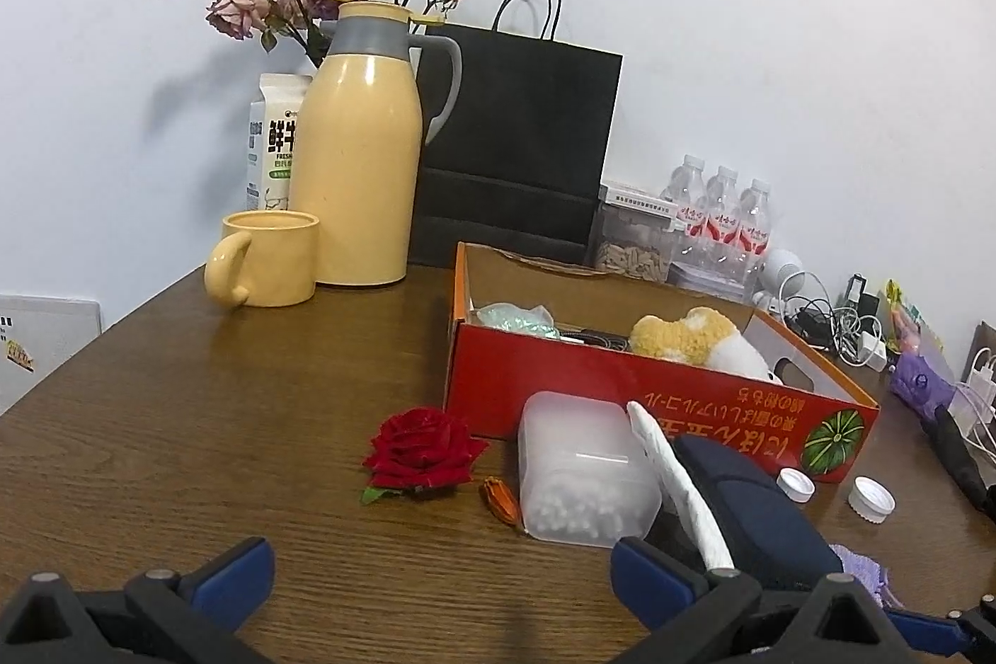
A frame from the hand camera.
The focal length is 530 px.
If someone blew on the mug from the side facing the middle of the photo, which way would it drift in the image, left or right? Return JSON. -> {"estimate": "left"}
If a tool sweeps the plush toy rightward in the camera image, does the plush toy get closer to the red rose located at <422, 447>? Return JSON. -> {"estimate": "no"}
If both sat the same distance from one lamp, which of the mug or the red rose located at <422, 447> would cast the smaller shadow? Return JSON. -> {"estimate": "the red rose"}
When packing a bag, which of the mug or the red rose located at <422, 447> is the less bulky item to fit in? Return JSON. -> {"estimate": "the red rose"}
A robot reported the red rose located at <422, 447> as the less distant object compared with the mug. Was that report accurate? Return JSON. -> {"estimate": "yes"}
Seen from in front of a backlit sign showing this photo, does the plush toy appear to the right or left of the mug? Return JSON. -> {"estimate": "right"}
